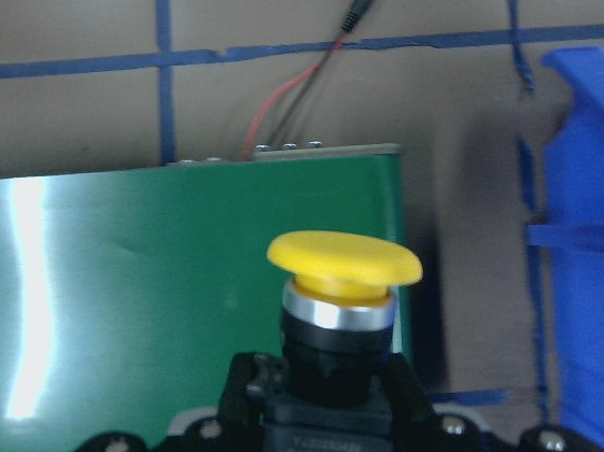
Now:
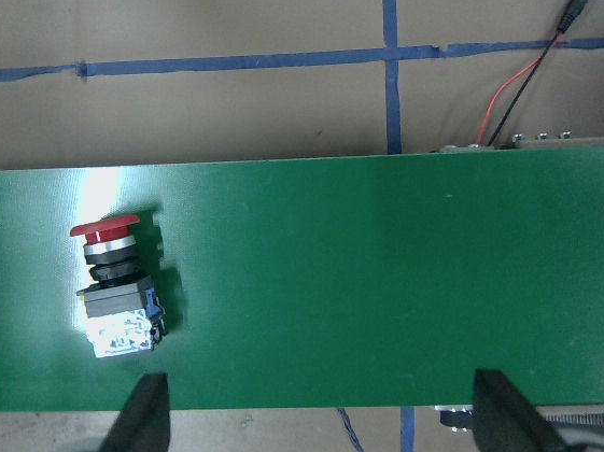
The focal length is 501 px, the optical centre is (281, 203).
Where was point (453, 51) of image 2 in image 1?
[232, 55]
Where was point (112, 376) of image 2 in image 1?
out of view
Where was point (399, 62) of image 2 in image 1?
[174, 68]
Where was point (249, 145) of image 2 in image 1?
[6, 164]
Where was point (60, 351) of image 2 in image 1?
out of view
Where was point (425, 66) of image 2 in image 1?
[202, 71]
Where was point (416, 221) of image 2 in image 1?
[139, 245]
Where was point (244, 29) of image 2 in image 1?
[3, 35]
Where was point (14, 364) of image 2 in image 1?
out of view
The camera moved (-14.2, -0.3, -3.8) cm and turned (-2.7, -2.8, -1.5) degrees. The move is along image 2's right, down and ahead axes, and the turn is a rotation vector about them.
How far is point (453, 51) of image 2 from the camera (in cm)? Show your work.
Match in image 1: (232, 55)
Lens distortion: small
With the camera's turn undone = (232, 55) rotated by (2.7, 2.8, 1.5) degrees = (260, 29)
Disparity in x = 260 − 453 = -193 px
Pixels from centre = 260 − 281 = -21 px
Depth = (focal length × move right − pixels from centre × move ahead) / disparity = (501 × (-14.2) − (-21) × (-3.8)) / (-193) = (-7114.2 − 79.8) / (-193) = -7194 / (-193) = 37.3 cm
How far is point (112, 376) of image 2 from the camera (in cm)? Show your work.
Match in image 1: out of view, so can't triangulate
Depth by eye ≈ 30.8 cm
